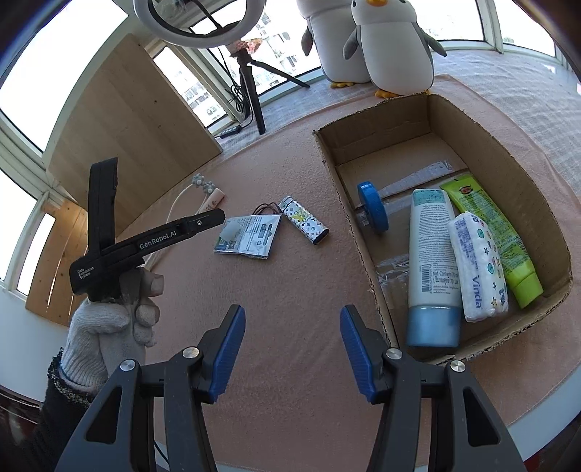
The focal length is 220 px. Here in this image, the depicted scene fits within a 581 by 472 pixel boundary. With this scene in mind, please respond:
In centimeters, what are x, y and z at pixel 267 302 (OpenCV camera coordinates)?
(-2.6, 5.6, 24.2)

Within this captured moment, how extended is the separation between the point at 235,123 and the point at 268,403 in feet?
2.021

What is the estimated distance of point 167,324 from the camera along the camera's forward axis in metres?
0.308

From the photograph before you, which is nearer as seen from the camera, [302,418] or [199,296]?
[302,418]

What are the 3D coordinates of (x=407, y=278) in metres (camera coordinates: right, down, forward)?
(0.104, 0.024, 0.181)

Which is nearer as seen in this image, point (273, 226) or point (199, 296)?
point (273, 226)

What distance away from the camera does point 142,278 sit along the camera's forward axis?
17.3 cm

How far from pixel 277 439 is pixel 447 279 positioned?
8.42 inches

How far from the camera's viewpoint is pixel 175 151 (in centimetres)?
44.9

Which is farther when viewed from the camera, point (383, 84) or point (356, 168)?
point (383, 84)

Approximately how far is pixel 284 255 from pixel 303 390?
0.488ft

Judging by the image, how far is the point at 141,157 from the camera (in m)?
0.443

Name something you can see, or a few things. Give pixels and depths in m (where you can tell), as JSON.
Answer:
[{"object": "green tube", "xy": [498, 239]}, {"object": "white-blue tube", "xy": [431, 261], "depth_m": 0.146}, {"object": "cardboard box", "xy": [363, 232]}, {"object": "tissue pack", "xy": [476, 264], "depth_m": 0.111}]

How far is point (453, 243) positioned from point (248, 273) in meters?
0.223

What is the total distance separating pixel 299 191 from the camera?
0.294m

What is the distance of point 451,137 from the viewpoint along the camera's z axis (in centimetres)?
19.4

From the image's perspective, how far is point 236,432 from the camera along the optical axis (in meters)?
0.186

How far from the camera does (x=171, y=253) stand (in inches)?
15.06
